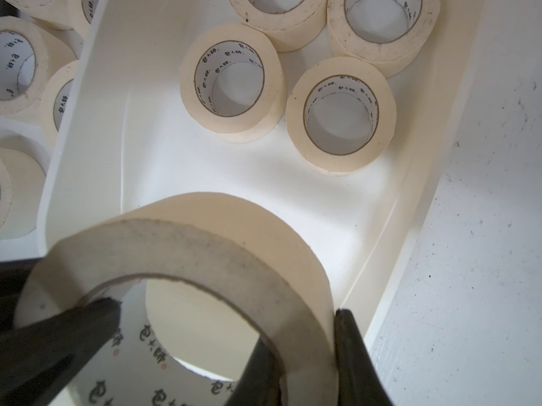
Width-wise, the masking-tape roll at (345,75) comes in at 12 cm.
